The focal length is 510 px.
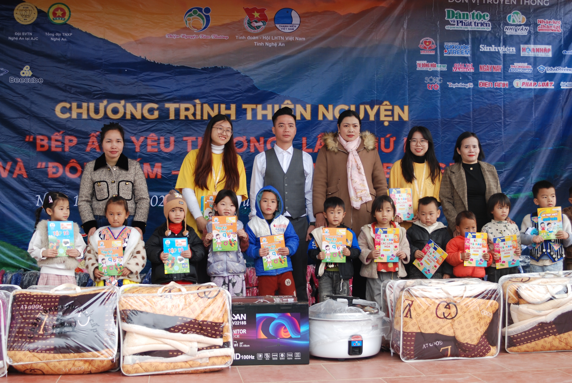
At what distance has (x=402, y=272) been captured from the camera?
4.11 m

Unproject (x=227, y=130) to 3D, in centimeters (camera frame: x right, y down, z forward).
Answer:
(-51, -53, 440)

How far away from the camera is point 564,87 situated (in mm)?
5977

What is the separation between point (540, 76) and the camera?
235 inches

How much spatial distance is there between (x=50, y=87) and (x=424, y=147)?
3934mm

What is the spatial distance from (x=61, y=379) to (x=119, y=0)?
4.13 m

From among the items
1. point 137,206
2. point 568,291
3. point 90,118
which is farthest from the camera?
point 90,118

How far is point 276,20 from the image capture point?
573 centimetres

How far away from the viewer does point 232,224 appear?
3.92 meters

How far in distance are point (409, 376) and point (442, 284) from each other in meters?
0.76

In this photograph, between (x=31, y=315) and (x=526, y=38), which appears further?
(x=526, y=38)

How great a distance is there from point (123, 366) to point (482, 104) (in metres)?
4.85

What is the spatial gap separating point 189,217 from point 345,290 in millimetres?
1451

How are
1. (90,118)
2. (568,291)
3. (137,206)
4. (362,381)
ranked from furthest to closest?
(90,118)
(137,206)
(568,291)
(362,381)

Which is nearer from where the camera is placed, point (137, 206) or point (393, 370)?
point (393, 370)

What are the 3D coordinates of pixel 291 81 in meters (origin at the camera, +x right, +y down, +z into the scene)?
(0.06, -1.25, 5.73)

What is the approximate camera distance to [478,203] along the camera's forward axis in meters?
4.48

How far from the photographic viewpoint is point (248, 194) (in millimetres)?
5883

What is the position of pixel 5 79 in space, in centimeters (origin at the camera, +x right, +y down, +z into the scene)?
(-299, -119, 537)

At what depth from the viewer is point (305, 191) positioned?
179 inches

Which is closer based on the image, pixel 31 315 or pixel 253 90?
pixel 31 315

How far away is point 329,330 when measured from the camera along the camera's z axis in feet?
11.1

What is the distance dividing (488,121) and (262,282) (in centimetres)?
349
